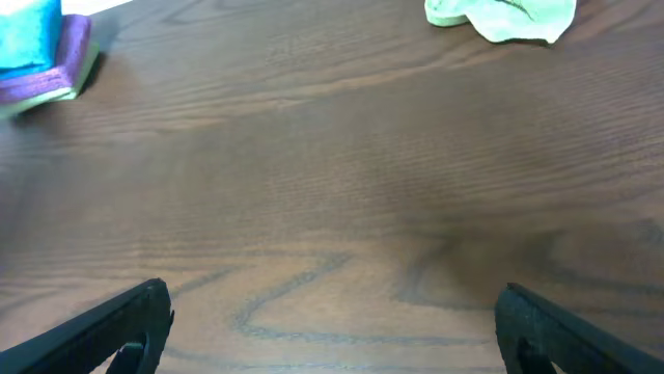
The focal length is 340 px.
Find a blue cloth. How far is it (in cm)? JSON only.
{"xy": [31, 17], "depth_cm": 47.0}
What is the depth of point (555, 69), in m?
0.307
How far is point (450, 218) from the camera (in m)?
0.270
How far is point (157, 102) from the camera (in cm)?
44.5
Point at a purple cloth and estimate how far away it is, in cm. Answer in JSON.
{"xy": [22, 87], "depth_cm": 48.3}
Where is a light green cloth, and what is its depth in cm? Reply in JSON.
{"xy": [505, 20], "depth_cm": 32.3}
